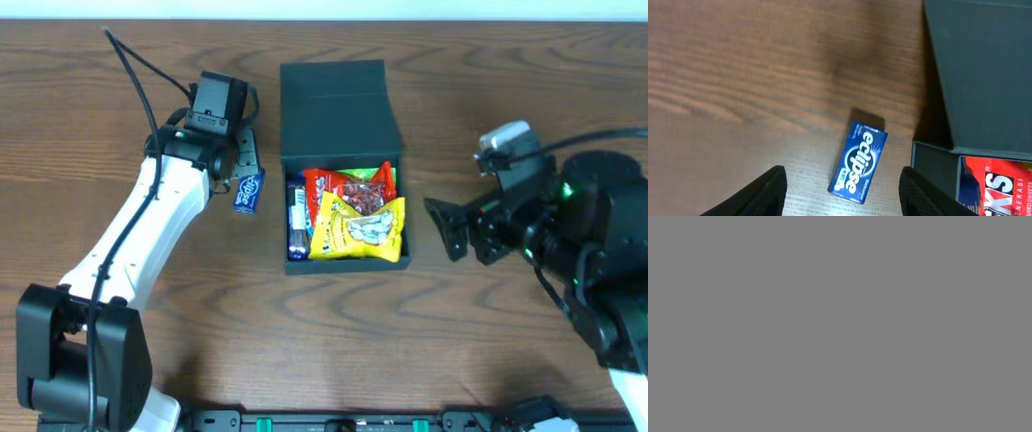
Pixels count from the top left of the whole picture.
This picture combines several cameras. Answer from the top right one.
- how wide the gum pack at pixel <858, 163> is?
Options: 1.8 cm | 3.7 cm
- 3.7 cm
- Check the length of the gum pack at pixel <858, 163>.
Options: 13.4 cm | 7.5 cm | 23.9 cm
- 7.5 cm
